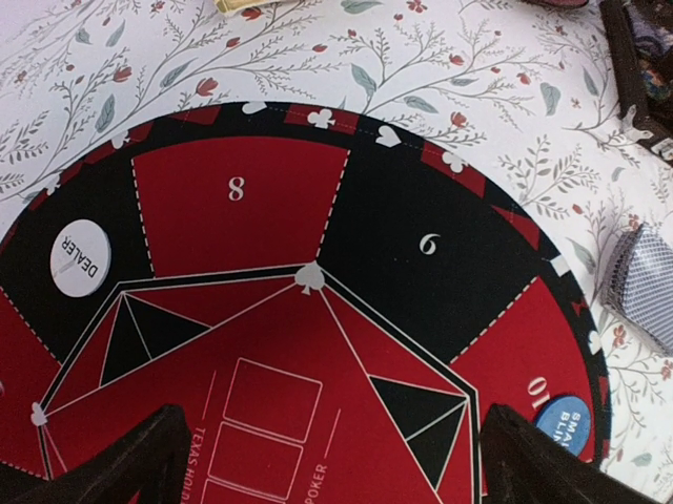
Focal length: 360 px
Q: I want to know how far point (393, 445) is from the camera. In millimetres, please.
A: 169
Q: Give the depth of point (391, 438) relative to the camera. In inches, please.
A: 6.7
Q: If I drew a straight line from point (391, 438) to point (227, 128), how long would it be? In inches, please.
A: 7.8
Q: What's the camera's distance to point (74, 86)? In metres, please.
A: 0.206
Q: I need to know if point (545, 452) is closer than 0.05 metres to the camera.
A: no
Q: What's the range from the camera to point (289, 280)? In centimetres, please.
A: 18.4
